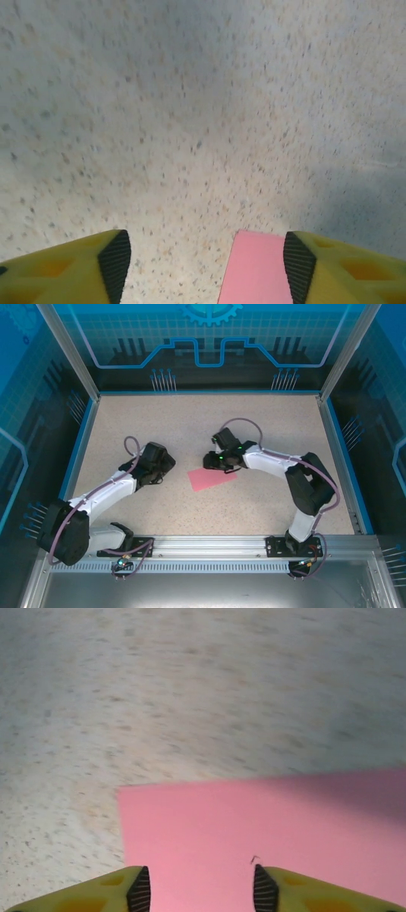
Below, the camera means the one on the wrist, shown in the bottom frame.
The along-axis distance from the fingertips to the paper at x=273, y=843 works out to 4.4 centimeters.
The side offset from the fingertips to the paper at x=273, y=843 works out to 3.4 centimeters right.
